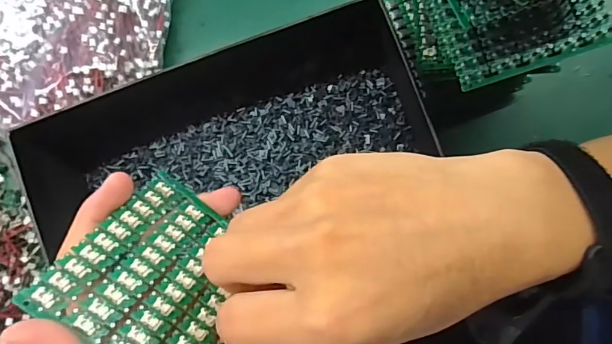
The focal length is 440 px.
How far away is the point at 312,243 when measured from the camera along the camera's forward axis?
13.8cm

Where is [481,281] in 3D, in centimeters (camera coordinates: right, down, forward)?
(6.2, 3.9, 14.8)

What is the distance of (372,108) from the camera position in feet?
0.991

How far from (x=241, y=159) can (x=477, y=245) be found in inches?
7.21

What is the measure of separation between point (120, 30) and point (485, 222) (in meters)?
0.298

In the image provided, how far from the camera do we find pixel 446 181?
15.6 cm

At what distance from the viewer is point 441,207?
0.149 meters

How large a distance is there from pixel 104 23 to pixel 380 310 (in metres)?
0.299

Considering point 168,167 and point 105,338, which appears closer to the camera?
point 105,338

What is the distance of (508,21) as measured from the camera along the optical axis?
0.232m

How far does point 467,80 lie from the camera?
0.229 m

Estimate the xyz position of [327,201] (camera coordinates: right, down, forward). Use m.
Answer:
(0.008, 0.010, 0.152)

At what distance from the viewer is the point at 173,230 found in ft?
0.703

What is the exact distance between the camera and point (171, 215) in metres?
0.220

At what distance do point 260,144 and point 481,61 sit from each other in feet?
0.483

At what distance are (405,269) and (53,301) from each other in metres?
0.134

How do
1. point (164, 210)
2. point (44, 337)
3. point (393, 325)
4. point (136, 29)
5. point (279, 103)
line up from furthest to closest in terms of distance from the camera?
point (136, 29)
point (279, 103)
point (164, 210)
point (44, 337)
point (393, 325)

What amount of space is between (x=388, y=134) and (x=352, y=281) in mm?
179

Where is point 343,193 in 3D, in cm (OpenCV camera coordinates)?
(1.4, 0.8, 15.5)

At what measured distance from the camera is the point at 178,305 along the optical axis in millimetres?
199

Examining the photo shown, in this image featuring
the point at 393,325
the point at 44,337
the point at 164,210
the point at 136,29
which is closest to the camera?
the point at 393,325

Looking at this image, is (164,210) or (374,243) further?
(164,210)

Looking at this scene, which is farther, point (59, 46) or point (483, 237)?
point (59, 46)
